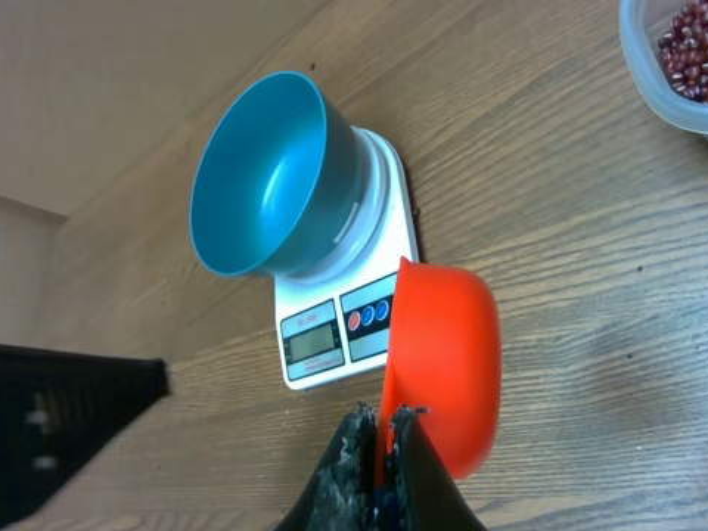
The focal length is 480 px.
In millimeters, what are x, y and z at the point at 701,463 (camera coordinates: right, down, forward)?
(174, 100, 226)

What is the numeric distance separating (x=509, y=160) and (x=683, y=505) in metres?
0.235

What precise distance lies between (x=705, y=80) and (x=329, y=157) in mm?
219

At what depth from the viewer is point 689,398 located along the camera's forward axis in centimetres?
23.5

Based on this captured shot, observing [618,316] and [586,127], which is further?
[586,127]

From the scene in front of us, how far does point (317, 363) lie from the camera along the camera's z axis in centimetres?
40.0

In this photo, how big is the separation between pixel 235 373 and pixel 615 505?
0.363 meters

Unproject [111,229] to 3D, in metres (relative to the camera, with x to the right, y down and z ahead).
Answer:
(-0.396, -0.059, 0.818)

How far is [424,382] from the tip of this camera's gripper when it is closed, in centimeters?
2.1

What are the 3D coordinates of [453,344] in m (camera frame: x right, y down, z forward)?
(0.024, 0.019, 0.116)

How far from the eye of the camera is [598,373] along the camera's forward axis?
0.880ft

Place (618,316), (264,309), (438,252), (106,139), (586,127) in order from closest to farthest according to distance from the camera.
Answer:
(618,316)
(586,127)
(438,252)
(264,309)
(106,139)

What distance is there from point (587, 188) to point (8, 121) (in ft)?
2.587

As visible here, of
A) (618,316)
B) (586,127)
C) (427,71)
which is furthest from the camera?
(427,71)

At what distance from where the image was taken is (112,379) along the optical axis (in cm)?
23.9

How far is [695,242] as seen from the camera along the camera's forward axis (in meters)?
0.250

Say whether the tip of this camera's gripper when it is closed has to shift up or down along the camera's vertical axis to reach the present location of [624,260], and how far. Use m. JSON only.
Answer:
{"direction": "up", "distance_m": 0.037}

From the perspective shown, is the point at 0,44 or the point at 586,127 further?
the point at 0,44

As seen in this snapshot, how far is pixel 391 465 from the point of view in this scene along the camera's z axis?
0.075m

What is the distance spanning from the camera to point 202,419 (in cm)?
51.7

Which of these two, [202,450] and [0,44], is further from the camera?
[0,44]

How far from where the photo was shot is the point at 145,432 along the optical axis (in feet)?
1.927

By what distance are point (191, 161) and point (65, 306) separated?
1.286ft

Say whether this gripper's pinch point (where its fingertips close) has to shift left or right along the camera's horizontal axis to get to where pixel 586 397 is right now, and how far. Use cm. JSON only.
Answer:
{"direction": "right", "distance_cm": 12.8}

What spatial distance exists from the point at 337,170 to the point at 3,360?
21.1cm

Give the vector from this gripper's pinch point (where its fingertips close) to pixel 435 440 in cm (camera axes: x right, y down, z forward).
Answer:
(1.2, 0.7, 1.6)

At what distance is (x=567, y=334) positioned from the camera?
28.6cm
